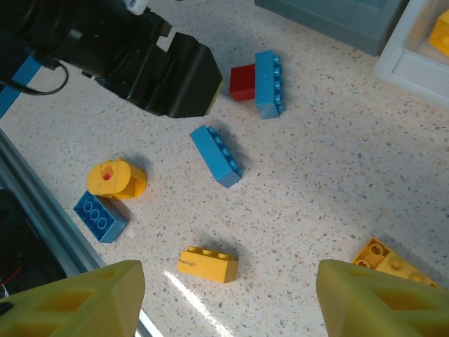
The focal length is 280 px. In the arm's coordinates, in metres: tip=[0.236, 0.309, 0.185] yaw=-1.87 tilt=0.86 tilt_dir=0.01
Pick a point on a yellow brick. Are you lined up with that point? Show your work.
Yellow brick: pixel (208, 264)
Where the gripper would land if lowered straight down: (293, 271)
Offset right in the picture ≈ -0.071 m
Offset up in the picture ≈ 0.005 m
Picture right, in the arm's axes = (cos(yaw), sin(yaw)) = (cos(-1.87), sin(-1.87)) = (-0.295, -0.956)
Picture up, in the arm's axes = (-sin(yaw), cos(yaw)) = (0.956, -0.295)
Move = offset right × picture right + offset up × picture up = -0.071 × (-0.295, -0.956) + 0.005 × (0.956, -0.295) = (0.026, 0.066) m
New position = tip + move = (0.236, 0.309) + (0.026, 0.066) = (0.262, 0.375) m
Distance to move = √(0.026² + 0.066²) = 0.071 m
Lined up (within 0.02 m)? 0.071 ≥ 0.02, so no
